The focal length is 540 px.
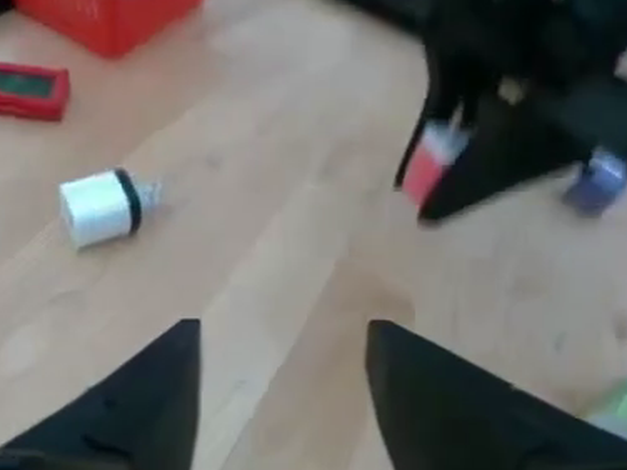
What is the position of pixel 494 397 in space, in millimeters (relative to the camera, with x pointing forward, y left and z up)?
(76, -24, -22)

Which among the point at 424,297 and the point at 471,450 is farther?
the point at 424,297

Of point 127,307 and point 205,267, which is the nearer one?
point 127,307

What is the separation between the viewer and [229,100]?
1.219ft

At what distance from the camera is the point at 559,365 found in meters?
0.310

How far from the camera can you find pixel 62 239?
0.263 metres

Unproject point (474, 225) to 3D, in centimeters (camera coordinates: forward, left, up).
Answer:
(36.2, -10.0, 0.6)

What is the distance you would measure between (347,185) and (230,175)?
0.249 ft

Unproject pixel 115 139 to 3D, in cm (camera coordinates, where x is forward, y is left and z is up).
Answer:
(31.8, 12.1, 5.9)

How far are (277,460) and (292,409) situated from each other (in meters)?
0.025

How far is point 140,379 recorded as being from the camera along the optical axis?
75 millimetres

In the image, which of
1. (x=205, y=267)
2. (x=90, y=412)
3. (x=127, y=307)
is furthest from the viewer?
(x=205, y=267)

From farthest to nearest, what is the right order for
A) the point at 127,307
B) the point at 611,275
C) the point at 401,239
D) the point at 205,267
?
1. the point at 611,275
2. the point at 401,239
3. the point at 205,267
4. the point at 127,307

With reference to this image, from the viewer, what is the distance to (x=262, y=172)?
13.25 inches

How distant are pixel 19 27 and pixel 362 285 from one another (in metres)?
0.298

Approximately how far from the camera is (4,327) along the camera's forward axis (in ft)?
0.736

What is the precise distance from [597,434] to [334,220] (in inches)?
10.38

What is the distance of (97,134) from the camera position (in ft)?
1.035

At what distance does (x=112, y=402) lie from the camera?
0.067 m

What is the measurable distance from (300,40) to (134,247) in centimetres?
25.4

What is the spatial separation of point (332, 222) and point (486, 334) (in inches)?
4.10

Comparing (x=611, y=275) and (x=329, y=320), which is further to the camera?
(x=611, y=275)

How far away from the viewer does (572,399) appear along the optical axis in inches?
11.74
